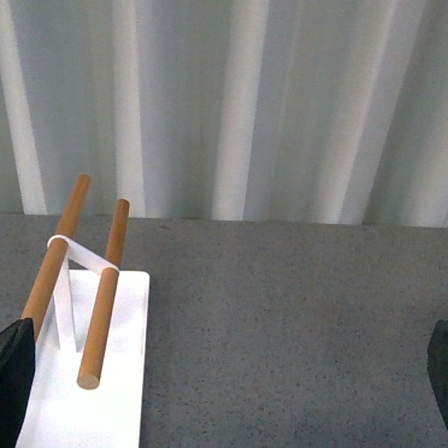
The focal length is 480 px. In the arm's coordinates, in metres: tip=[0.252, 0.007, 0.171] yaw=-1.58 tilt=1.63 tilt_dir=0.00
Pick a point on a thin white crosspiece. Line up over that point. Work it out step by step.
Thin white crosspiece: at (83, 255)
Where the gripper would land: below the picture
Gap right in the picture ≈ -0.089 m
Gap up in the picture ≈ 0.271 m
Picture right, in the arm's axes = (cos(yaw), sin(yaw)) = (cos(-1.58), sin(-1.58)) = (-0.009, -1.000)
Picture up, in the arm's axes = (-sin(yaw), cos(yaw)) = (1.000, -0.009)
Move = gap right * picture right + gap up * picture up = -0.089 * (-0.009, -1.000) + 0.271 * (1.000, -0.009) = (0.272, 0.087) m
New position = tip + move = (0.252, 0.007) + (0.272, 0.087) = (0.524, 0.094) m
Length of the move = sqrt(0.272^2 + 0.087^2) = 0.286 m
Lined up to begin with (within 0.02 m)? 0.286 >= 0.02, so no
